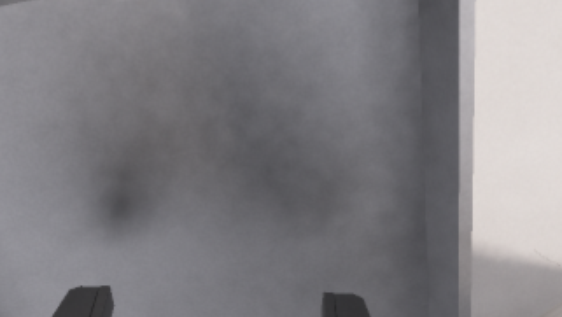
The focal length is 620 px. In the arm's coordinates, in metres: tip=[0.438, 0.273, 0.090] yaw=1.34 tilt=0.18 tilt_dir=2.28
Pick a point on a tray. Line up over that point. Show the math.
Tray: at (170, 204)
Going straight down, the gripper lands at: (215, 252)
Error right in the image: about -0.010 m
Error up in the image: about 0.014 m
Image right, in the arm's axes = (cos(yaw), sin(yaw)) = (cos(1.34), sin(1.34)) = (0.229, 0.973)
Image up, in the arm's axes = (-sin(yaw), cos(yaw)) = (-0.973, 0.229)
Move = error right * image right + error up * image up = -0.010 * (0.229, 0.973) + 0.014 * (-0.973, 0.229) = (-0.016, -0.007) m
New position = tip + move = (0.438, 0.273) + (-0.016, -0.007) = (0.422, 0.266) m
Length of the move = sqrt((-0.016)^2 + (-0.007)^2) = 0.017 m
Lined up already (within 0.02 m)? 0.017 < 0.02, so yes
